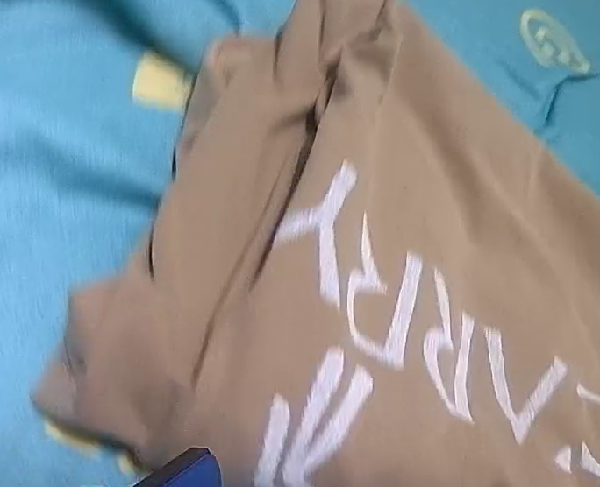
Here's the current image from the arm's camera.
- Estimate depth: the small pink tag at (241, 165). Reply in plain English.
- This image doesn't seem to have a small pink tag in it.
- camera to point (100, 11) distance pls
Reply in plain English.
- Its depth is about 0.256m.
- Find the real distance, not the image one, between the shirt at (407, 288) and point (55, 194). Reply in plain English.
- My estimate is 0.121m.
